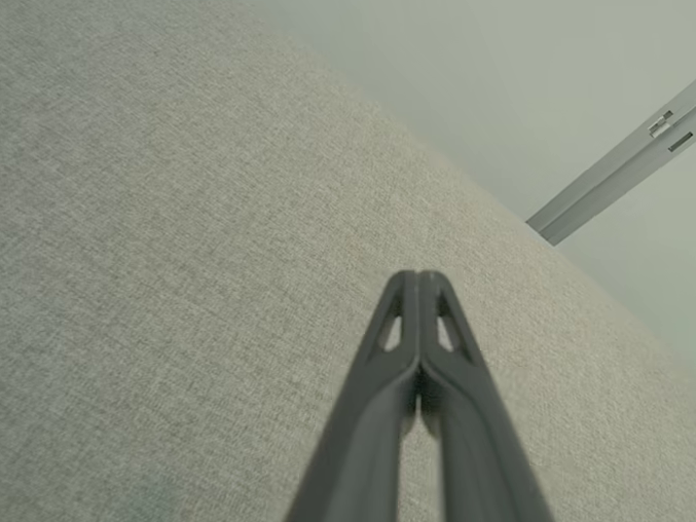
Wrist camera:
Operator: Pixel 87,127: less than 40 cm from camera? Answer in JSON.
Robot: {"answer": true}
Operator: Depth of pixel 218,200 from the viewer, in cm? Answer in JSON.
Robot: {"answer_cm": 23.6}
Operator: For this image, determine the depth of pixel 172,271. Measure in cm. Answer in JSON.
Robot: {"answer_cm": 20.2}
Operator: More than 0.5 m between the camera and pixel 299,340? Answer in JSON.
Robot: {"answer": false}
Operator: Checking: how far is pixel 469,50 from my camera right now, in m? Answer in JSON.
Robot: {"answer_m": 0.650}
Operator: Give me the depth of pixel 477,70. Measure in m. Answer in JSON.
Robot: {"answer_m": 0.663}
